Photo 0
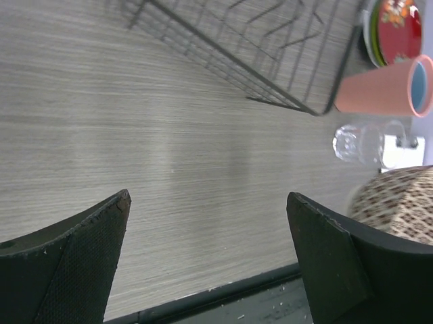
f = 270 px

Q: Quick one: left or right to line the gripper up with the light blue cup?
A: right
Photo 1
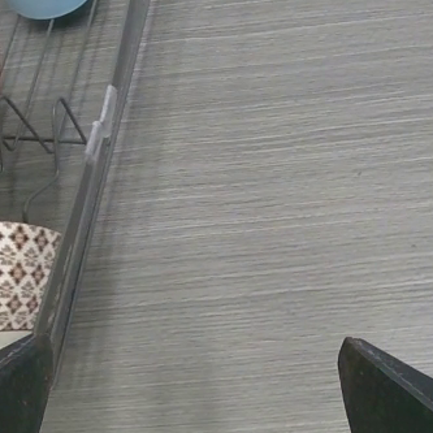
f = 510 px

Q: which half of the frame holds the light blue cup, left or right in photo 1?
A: left
